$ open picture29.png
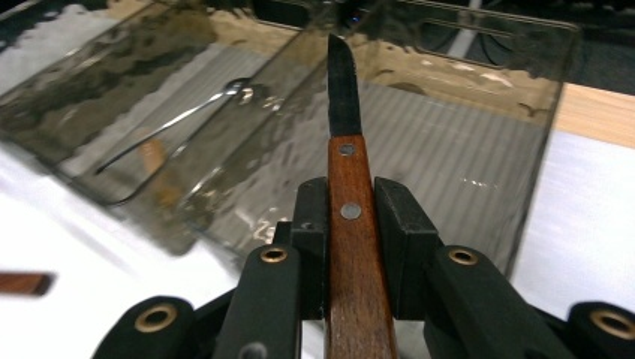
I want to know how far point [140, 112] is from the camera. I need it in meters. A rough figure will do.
about 0.34 m
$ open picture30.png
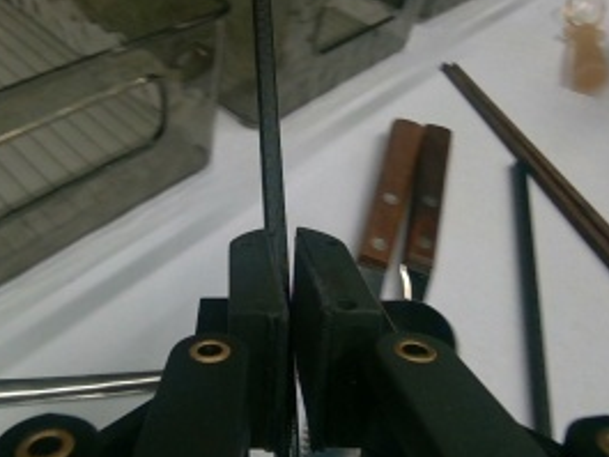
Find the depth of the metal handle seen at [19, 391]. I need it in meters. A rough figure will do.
about 0.15 m
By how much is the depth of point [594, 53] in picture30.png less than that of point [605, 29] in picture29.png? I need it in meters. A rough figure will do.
1.03 m
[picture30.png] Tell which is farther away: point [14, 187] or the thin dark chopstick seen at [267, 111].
point [14, 187]
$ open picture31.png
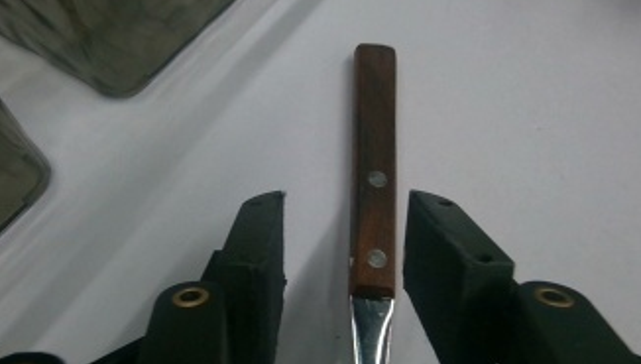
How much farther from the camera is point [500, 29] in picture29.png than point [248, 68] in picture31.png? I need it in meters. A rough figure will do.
0.09 m
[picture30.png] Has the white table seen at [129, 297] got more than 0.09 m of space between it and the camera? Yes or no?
yes
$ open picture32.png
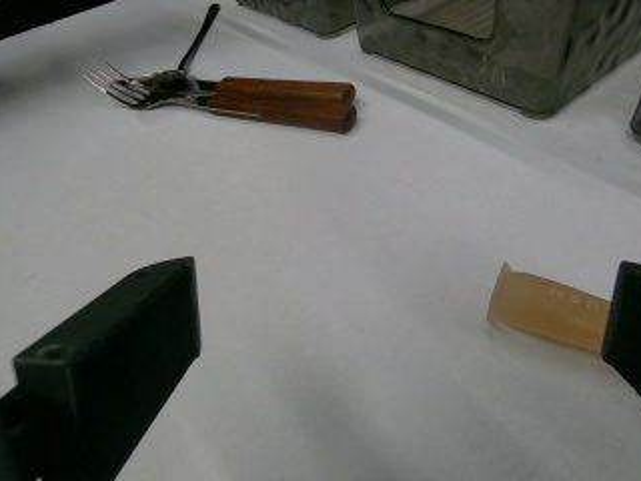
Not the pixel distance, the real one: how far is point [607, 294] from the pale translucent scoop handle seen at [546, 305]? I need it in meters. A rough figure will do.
about 0.03 m
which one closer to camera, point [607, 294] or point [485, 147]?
point [607, 294]
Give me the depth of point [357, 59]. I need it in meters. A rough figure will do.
about 0.29 m
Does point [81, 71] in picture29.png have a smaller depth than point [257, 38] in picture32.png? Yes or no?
yes
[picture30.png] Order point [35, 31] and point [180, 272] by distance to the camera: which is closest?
point [180, 272]
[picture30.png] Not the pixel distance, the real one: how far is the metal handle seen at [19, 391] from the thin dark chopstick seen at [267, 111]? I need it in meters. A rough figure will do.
about 0.12 m
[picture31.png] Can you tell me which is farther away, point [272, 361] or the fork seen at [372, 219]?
the fork seen at [372, 219]
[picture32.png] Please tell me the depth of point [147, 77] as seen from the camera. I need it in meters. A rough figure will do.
about 0.31 m
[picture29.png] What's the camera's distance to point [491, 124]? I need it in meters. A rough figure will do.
about 0.28 m
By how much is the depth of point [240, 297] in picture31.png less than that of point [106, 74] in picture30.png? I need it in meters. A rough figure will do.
0.08 m
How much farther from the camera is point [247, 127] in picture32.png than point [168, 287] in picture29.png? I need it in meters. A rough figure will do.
0.04 m
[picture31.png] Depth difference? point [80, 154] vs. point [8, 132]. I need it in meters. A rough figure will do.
about 0.03 m
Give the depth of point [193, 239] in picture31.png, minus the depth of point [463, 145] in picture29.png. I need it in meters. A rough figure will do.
-0.14 m
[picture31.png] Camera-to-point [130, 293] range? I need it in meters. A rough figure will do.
about 0.12 m
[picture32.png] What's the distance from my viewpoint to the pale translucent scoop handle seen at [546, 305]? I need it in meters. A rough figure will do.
about 0.13 m
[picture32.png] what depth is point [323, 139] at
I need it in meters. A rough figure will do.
about 0.24 m
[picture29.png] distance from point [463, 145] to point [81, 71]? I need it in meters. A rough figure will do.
about 0.34 m
